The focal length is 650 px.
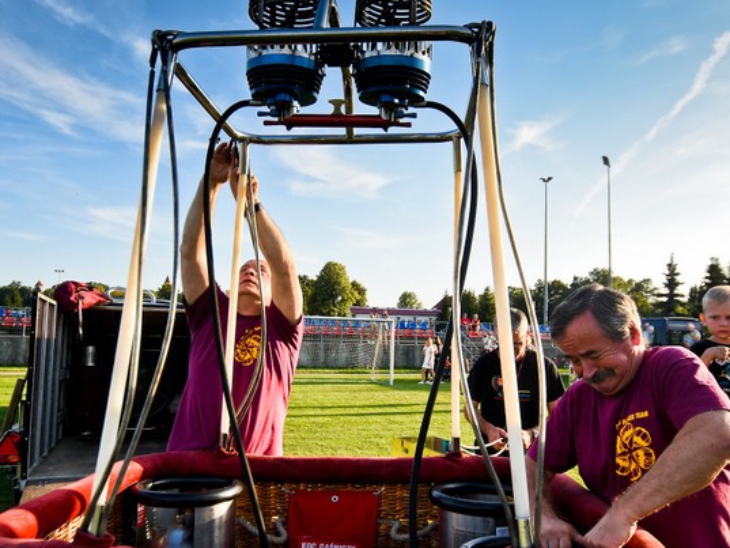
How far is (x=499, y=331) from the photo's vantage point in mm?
1435

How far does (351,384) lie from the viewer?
72.1ft

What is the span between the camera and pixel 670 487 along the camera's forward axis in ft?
5.23

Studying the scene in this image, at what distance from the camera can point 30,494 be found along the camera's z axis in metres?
4.51

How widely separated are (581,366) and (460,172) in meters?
0.81

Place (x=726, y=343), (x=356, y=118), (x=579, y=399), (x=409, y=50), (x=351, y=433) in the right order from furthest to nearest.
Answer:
(x=351, y=433)
(x=726, y=343)
(x=579, y=399)
(x=356, y=118)
(x=409, y=50)

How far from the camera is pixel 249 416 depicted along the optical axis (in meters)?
3.13

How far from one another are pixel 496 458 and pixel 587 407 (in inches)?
17.9

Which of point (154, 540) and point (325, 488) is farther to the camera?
point (325, 488)

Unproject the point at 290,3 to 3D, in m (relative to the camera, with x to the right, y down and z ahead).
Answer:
(-0.19, -0.67, 1.63)

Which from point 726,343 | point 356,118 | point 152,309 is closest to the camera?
point 356,118

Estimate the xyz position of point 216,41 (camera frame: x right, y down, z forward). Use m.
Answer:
(-0.33, -0.52, 1.47)

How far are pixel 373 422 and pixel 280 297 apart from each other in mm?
8902

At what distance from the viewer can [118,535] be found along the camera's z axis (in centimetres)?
205

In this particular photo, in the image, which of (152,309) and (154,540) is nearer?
(154,540)

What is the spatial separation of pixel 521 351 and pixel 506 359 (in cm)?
383

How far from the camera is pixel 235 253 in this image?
249 centimetres

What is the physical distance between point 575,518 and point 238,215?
156 cm

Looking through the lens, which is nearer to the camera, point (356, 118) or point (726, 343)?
point (356, 118)

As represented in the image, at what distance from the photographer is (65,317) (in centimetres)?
656

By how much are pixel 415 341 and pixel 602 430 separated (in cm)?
3340

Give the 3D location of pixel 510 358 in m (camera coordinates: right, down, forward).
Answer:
(0.31, 0.18, 1.38)

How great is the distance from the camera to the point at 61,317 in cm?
640
